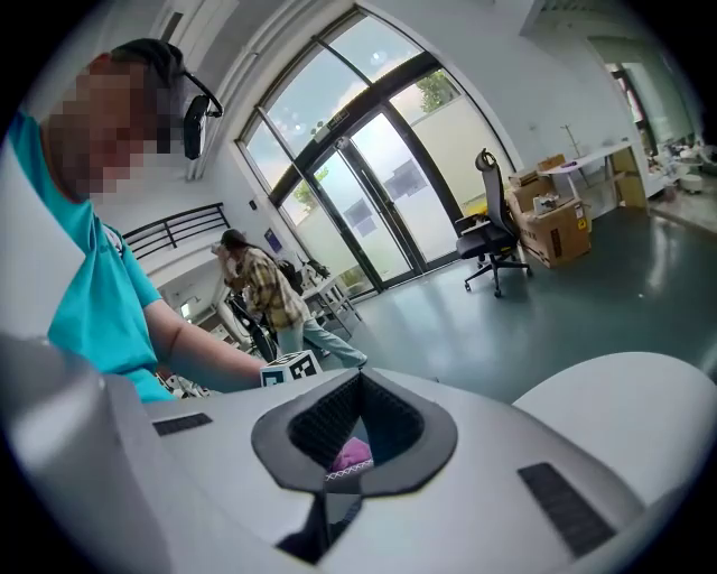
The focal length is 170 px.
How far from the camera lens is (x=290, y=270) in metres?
2.930

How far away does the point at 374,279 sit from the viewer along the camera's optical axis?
3011 millimetres

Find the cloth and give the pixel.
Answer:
(350, 454)

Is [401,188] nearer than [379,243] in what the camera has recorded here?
Yes

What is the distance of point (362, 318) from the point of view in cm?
259.1

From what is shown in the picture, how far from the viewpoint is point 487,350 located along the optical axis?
0.976m

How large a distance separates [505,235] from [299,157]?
3134 mm

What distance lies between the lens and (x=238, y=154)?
2.639 meters

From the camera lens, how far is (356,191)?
7.984 feet

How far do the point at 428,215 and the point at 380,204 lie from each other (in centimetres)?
72.5

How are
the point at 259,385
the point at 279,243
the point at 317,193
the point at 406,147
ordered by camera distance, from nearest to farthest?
the point at 259,385 < the point at 406,147 < the point at 317,193 < the point at 279,243

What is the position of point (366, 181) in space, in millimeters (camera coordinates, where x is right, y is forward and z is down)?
(80, 2293, -1546)

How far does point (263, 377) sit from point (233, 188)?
4.360m

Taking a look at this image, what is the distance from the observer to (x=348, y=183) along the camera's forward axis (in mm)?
2416

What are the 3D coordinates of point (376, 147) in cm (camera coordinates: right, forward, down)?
(21.9, 201.6, -195.1)

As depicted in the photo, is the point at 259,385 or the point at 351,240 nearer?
the point at 259,385

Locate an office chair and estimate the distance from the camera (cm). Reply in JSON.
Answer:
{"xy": [493, 241], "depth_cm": 118.8}

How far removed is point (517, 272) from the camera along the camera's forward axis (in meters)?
1.346

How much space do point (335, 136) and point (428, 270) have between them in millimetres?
2552
